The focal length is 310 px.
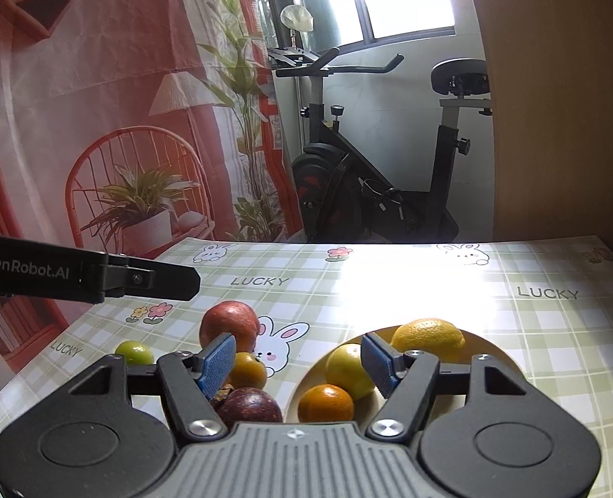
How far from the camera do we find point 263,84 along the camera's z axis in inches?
42.04

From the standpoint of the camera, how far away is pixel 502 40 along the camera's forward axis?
377 millimetres

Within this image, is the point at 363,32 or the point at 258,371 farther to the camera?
the point at 363,32

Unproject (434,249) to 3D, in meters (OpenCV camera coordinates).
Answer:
(0.201, 0.000, 0.463)

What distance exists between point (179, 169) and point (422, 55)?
1006mm

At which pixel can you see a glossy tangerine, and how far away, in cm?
[249,370], 25.2 cm

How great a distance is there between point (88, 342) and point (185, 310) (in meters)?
0.17

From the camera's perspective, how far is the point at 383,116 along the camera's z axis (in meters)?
1.28

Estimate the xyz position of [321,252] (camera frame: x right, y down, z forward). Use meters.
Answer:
(0.025, 0.005, 0.518)

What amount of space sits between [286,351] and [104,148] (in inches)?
26.09

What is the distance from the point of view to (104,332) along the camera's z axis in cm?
39.7

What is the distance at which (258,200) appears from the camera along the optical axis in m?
1.14

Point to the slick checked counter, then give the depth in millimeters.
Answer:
(528,333), 258 millimeters

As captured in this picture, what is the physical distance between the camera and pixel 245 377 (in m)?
0.25

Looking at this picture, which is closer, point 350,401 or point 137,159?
point 350,401

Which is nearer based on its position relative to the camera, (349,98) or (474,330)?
(474,330)

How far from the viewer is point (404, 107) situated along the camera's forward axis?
119.0 centimetres

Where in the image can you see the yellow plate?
[492, 350]

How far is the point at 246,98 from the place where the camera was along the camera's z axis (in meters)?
1.00

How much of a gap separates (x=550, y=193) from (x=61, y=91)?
41.91 inches
